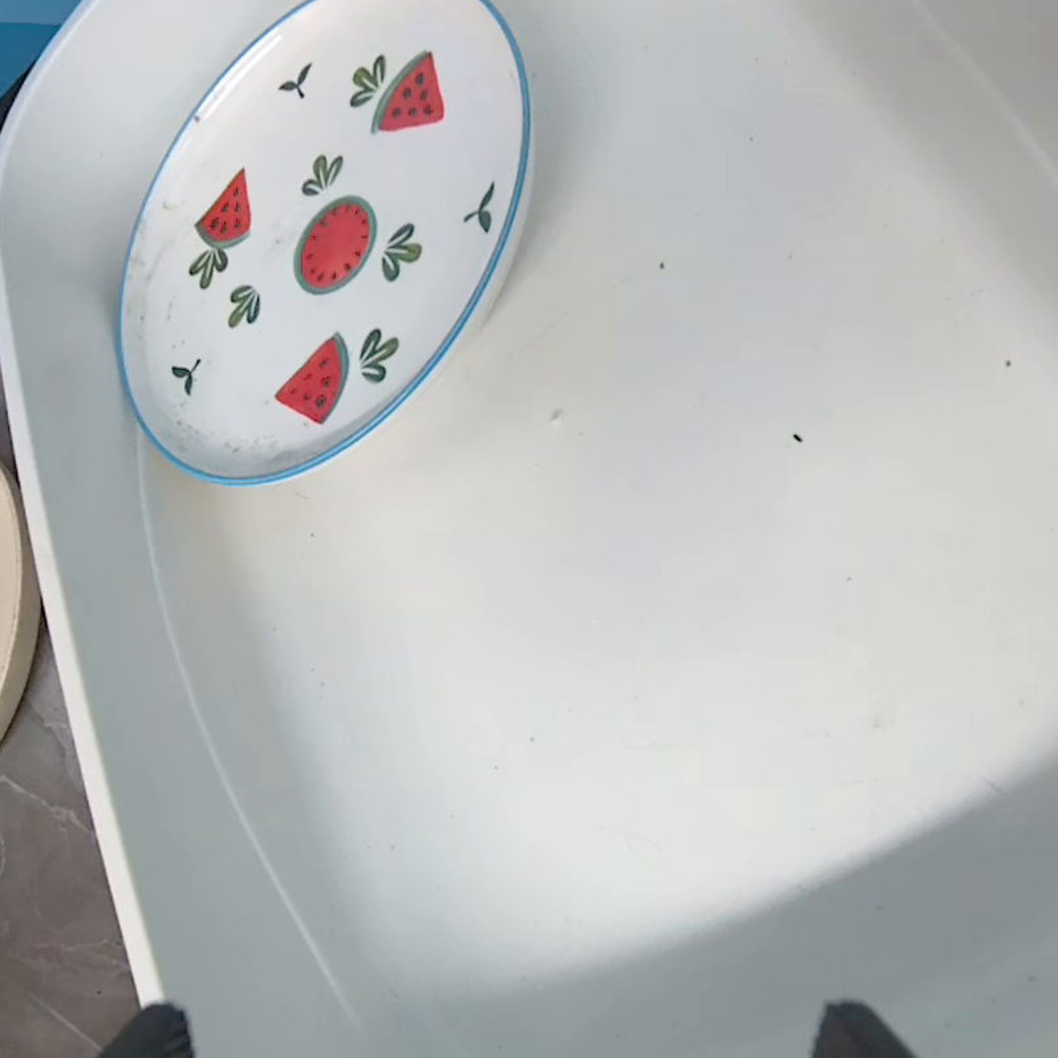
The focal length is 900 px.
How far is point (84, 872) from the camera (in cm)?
39.2
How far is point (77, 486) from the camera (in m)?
0.330
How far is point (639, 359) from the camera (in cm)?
32.1
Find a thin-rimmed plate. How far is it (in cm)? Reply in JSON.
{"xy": [329, 218], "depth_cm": 36.1}
